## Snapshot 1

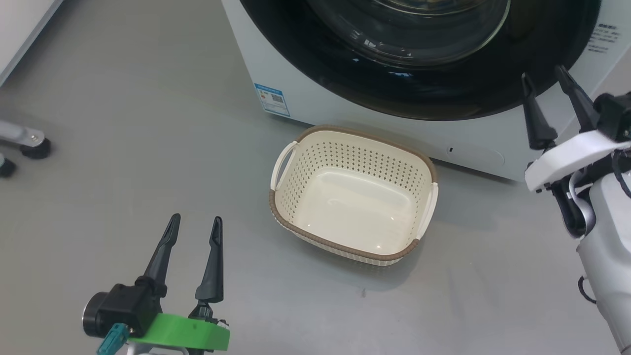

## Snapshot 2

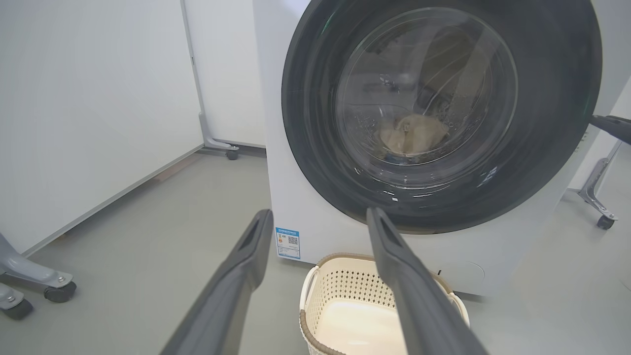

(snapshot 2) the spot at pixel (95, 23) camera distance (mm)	578
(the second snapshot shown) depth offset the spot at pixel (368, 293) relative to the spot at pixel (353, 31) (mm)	195
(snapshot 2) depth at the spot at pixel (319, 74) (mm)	416
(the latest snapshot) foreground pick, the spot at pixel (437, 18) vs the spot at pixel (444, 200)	spot at pixel (437, 18)
